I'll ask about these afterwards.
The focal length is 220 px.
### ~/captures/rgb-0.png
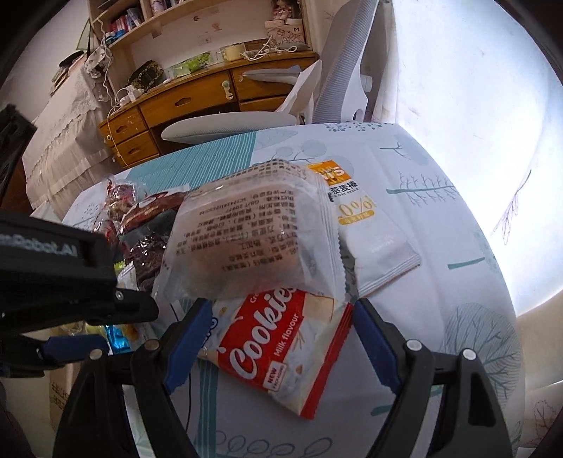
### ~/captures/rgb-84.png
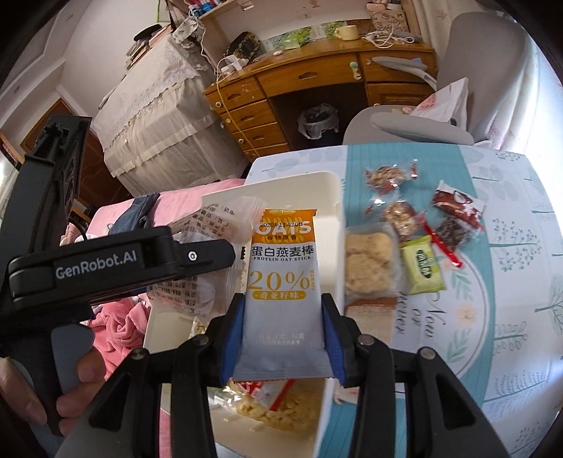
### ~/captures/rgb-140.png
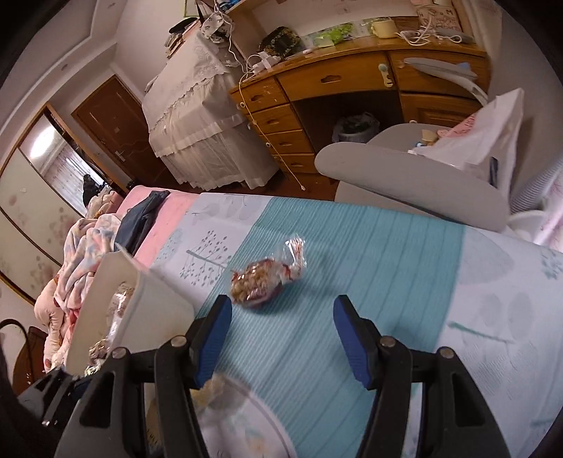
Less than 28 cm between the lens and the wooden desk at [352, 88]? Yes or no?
no

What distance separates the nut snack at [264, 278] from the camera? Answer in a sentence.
The nut snack at [264, 278] lies at roughly 18.1 cm from the camera.

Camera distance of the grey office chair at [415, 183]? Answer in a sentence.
Relative to the camera, the grey office chair at [415, 183] sits at a depth of 17.4 cm.

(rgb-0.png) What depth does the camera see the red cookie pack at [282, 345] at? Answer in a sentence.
The distance between the lens and the red cookie pack at [282, 345] is 10.0 cm.

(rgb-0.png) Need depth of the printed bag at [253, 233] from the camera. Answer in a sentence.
The printed bag at [253, 233] is at a depth of 10.1 cm.

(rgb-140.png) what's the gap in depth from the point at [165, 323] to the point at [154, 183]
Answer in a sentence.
Behind the point at [165, 323], at a greater camera distance, sits the point at [154, 183], by 262.0 cm.

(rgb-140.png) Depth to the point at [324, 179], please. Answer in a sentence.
Judging by eye, the point at [324, 179] is 120.7 cm from the camera.

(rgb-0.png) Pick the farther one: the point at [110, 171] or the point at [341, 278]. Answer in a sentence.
Of the point at [110, 171] and the point at [341, 278], the one farther from the camera is the point at [110, 171].

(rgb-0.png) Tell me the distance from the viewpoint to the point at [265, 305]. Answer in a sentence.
The distance between the lens and the point at [265, 305] is 11.4 cm.

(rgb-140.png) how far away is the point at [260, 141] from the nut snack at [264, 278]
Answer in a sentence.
The actual distance between the nut snack at [264, 278] and the point at [260, 141] is close to 128.5 cm.

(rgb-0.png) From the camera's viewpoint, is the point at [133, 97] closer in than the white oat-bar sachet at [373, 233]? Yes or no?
no

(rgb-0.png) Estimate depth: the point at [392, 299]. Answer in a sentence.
The point at [392, 299] appears at a camera distance of 12.2 cm.

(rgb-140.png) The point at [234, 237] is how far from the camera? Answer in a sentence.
The point at [234, 237] has a depth from the camera of 27.9 cm.

